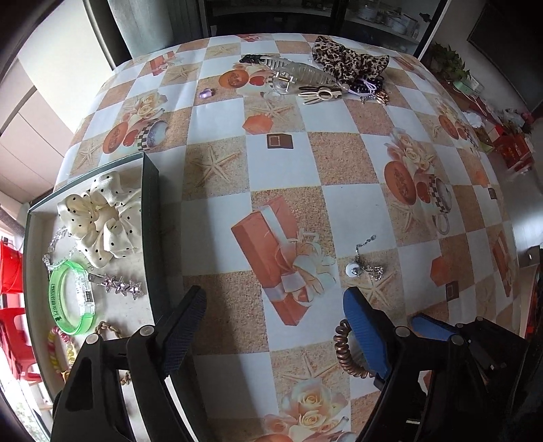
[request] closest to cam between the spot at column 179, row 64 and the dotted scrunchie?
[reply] The dotted scrunchie
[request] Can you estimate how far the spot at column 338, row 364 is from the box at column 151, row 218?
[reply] 19.5cm
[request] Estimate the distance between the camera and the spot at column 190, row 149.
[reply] 19.1cm
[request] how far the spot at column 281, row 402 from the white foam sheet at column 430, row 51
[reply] Not in the image
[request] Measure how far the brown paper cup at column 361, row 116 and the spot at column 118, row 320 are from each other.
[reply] Can't see any brown paper cup
